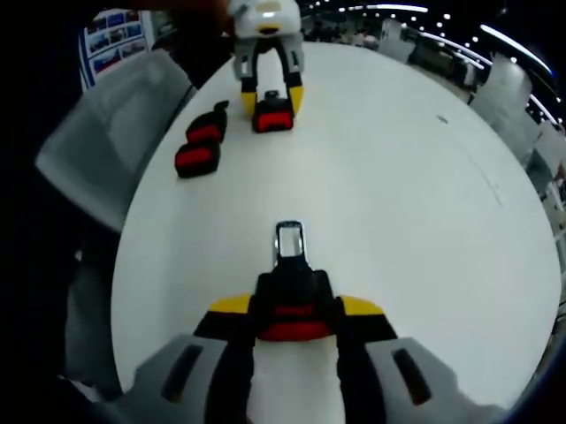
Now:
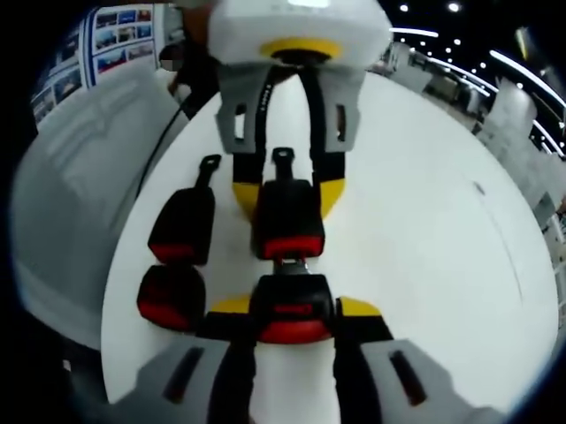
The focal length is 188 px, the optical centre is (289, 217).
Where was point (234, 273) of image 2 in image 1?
[240, 143]
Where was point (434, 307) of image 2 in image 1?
[386, 163]
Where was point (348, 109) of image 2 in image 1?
[297, 52]
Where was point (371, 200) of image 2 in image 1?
[332, 111]
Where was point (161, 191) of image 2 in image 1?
[187, 123]
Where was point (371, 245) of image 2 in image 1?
[329, 128]
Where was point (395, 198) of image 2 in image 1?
[351, 111]
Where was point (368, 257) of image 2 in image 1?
[327, 133]
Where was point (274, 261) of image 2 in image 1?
[265, 132]
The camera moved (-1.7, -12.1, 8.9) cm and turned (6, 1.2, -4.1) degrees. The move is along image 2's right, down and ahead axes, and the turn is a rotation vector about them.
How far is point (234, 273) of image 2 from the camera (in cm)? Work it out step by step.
In image 1: (240, 143)
Lens distortion: too large to triangulate
Estimated depth ≈ 14.2 cm
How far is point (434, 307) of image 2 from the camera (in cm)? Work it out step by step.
In image 1: (386, 163)
Lens distortion: too large to triangulate
Estimated depth ≈ 12.0 cm
